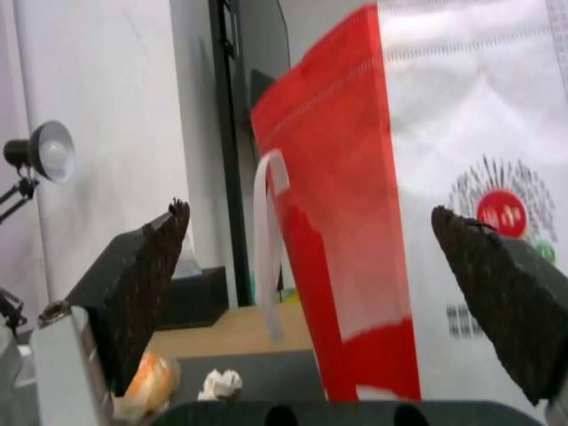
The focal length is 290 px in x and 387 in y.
What is the direct line distance between the takeout bag at x=473, y=147 and the small round red logo at x=501, y=213 in metres? Reply in plain English.
In the real scene, the takeout bag at x=473, y=147 and the small round red logo at x=501, y=213 are separated by 0.028 meters, point to point.
Say the depth of the takeout bag at x=473, y=147. Give it in metres. Reply in plain English.
Looking through the camera, the takeout bag at x=473, y=147 is about 0.147 meters away.
Depth estimate for the small round red logo at x=501, y=213, please. Give it in metres. Reply in plain English.
The photo places the small round red logo at x=501, y=213 at a depth of 0.140 meters.
Depth of point x=372, y=129 from the viewer in metres? Reply in plain English.
The range from the camera to point x=372, y=129 is 0.161 meters.
